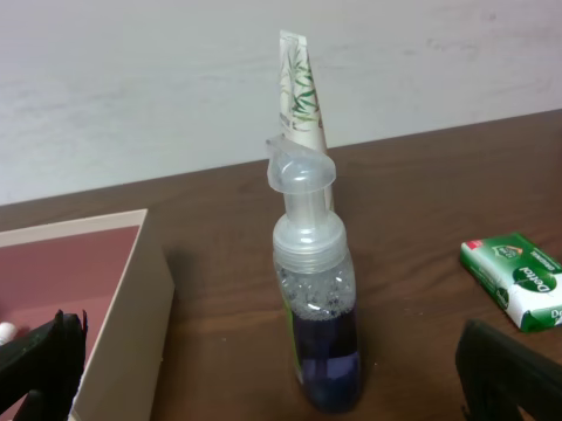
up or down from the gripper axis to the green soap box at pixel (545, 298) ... down
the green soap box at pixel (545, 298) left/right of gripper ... right
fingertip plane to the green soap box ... 15.0 cm
